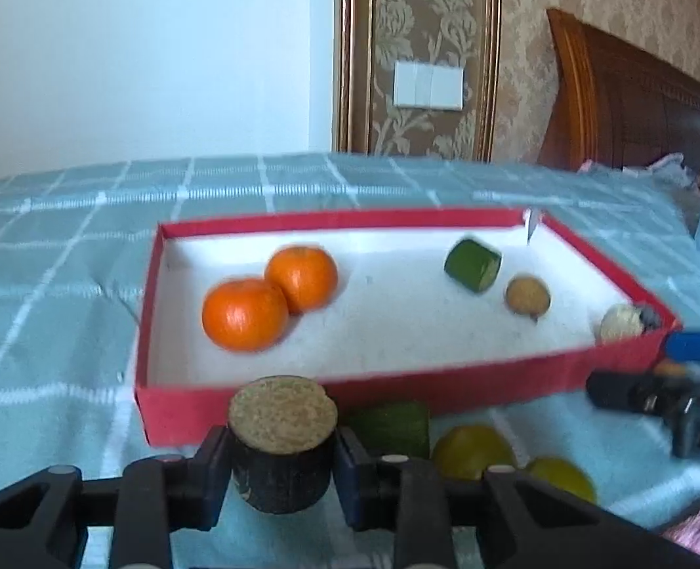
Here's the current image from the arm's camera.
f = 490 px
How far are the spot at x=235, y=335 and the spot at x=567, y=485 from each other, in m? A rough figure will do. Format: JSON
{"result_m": 0.17}
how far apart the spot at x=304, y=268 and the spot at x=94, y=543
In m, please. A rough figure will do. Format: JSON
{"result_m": 0.18}
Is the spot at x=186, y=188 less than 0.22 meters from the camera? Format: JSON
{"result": false}
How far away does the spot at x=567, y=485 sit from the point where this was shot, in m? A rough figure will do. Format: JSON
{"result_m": 0.15}
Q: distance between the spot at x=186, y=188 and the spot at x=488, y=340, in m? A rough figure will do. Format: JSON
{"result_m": 0.37}
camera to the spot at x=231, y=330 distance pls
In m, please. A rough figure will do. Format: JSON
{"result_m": 0.24}
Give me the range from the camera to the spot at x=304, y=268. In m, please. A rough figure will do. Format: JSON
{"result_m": 0.28}
